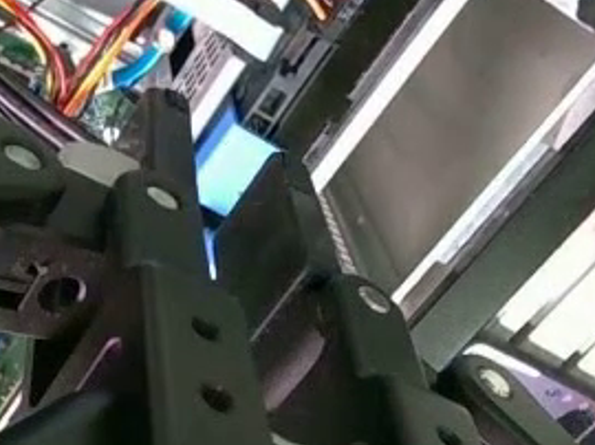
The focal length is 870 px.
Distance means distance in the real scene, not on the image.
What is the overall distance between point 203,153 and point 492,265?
3.50 inches

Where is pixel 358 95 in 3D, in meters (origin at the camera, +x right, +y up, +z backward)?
(0.016, 0.036, -0.251)

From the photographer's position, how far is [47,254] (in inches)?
4.38

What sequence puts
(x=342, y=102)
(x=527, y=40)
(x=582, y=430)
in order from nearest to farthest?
1. (x=342, y=102)
2. (x=527, y=40)
3. (x=582, y=430)

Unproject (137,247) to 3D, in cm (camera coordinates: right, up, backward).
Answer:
(-1.9, -0.3, -10.3)

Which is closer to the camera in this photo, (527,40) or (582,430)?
(527,40)

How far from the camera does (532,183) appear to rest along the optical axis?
25.4cm

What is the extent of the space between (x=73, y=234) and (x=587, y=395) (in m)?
0.471

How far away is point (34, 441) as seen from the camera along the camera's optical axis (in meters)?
0.074

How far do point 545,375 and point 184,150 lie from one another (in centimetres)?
41.8

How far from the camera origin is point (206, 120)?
0.254 meters

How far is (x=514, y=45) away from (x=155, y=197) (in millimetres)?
228

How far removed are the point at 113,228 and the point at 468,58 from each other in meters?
0.255

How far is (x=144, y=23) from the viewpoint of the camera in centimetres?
32.6

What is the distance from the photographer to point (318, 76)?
0.246 metres

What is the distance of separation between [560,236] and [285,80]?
9.0 cm

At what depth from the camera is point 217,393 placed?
0.084 meters

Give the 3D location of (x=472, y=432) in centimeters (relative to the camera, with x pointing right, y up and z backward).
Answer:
(2.0, -2.4, -10.3)

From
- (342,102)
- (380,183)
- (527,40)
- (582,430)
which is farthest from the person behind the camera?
(582,430)

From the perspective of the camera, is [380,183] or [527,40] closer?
[527,40]

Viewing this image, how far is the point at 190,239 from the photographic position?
11.1cm

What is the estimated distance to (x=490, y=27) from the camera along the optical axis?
1.103 ft
